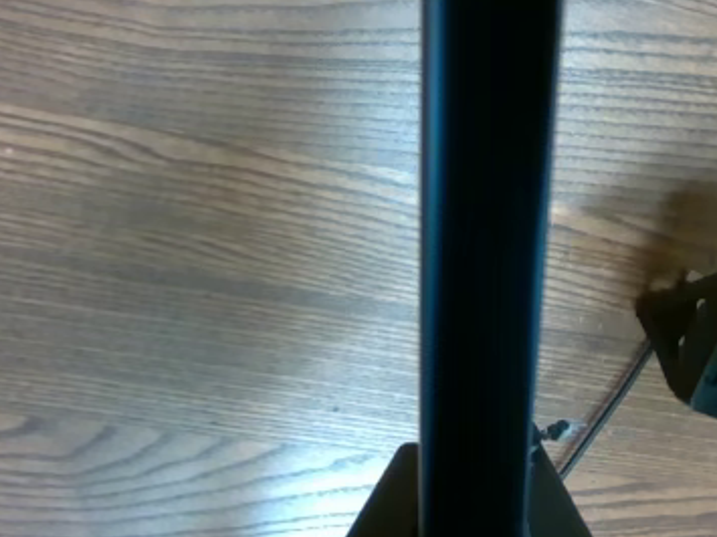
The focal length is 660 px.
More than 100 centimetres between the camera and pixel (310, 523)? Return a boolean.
false
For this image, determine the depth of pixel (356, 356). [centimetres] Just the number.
37.6
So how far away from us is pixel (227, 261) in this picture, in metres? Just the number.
0.363
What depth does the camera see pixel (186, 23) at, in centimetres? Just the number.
33.9
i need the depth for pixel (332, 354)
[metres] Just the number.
0.376
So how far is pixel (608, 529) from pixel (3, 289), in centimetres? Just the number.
37.7
